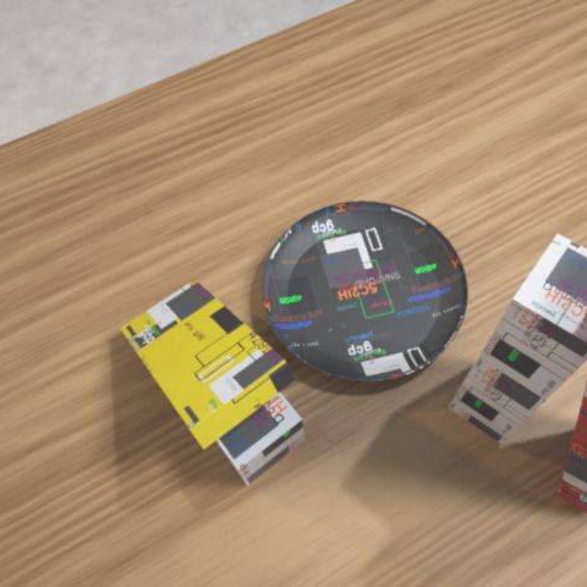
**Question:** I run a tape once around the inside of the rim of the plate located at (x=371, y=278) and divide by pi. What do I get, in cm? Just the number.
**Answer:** 18.2

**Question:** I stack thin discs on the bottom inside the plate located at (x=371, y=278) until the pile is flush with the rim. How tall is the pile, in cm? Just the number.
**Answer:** 1.8

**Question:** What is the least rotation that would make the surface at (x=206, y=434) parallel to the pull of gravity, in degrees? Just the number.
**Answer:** 30

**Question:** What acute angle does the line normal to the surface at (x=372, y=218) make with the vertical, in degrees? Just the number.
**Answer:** 32

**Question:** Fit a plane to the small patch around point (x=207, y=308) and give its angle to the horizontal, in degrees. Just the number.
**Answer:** 30

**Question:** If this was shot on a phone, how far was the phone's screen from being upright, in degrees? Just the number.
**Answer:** 61

